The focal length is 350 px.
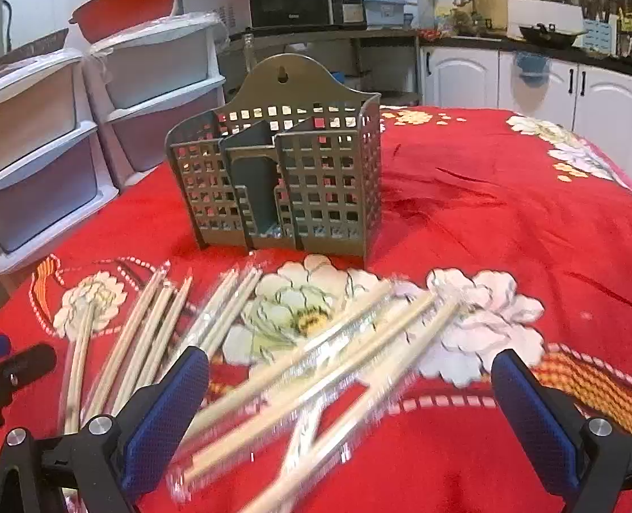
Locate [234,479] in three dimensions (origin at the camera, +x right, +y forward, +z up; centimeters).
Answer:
(-4.4, 14.5, -11.1)

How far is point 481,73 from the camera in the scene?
1.43m

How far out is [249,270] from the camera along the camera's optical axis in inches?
11.07

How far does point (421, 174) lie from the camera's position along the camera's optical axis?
379 millimetres

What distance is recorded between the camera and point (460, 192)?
32.1 centimetres

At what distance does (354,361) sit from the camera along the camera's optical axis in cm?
19.6

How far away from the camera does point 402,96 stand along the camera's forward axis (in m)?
1.64

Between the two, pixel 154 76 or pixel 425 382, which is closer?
pixel 425 382

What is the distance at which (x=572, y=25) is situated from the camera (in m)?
1.29

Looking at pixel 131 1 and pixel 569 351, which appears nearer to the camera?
pixel 569 351

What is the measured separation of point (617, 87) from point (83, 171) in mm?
2027

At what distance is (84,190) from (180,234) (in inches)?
18.94

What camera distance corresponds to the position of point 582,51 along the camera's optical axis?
44.18 inches

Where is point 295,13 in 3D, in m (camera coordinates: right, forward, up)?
(-0.083, 0.887, 0.750)

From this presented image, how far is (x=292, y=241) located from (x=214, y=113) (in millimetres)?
158

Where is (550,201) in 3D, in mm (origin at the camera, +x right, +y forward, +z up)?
(234, 290, 56)

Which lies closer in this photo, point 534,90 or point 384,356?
point 384,356

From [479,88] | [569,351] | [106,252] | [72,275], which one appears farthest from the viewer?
[479,88]

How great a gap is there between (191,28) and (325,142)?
0.69 meters

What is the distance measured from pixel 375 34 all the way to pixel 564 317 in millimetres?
1410

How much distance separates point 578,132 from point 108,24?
190.6 cm

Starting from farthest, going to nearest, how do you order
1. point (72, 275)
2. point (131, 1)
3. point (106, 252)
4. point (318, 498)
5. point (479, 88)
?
point (479, 88), point (131, 1), point (106, 252), point (72, 275), point (318, 498)

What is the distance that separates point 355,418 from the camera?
0.16 m
